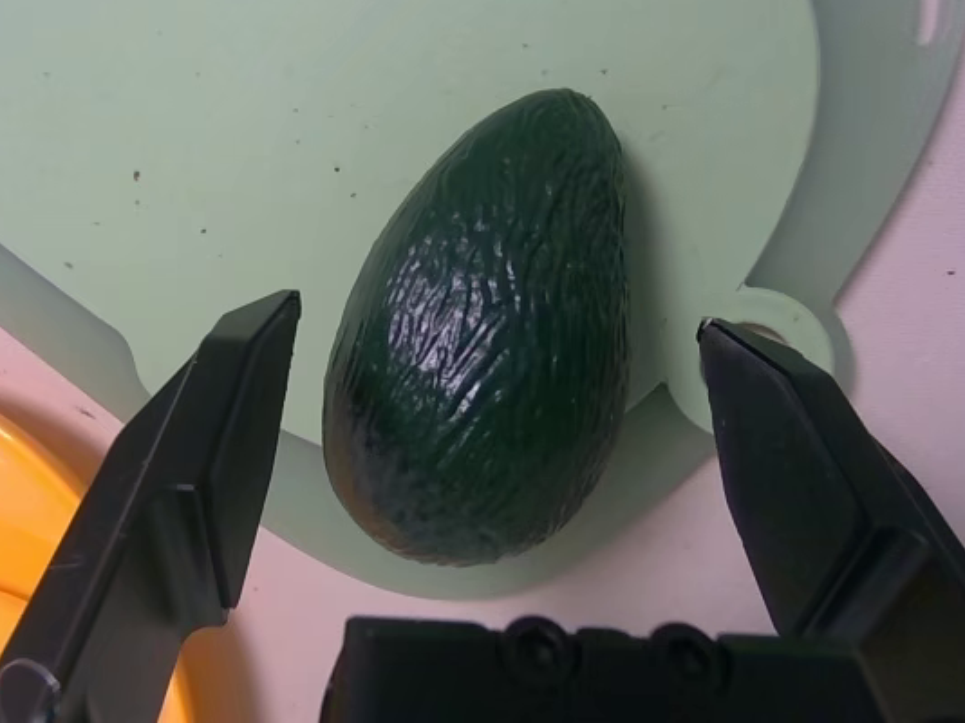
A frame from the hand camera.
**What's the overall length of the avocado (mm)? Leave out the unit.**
86

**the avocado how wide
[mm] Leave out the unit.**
55

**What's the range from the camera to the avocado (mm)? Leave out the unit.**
122

